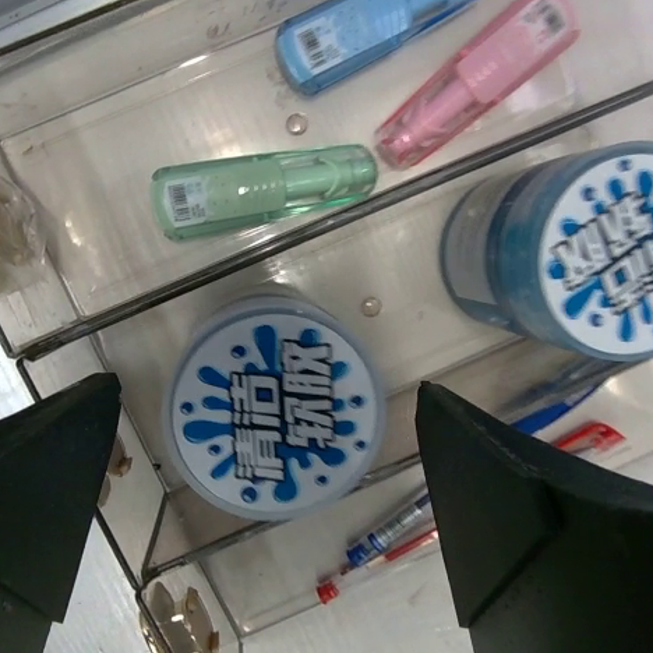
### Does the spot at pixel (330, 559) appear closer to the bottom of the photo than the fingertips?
Yes.

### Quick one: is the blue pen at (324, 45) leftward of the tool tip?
No.

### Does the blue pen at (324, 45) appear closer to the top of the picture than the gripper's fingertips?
Yes.

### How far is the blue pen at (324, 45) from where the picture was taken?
Roughly 19.6cm.

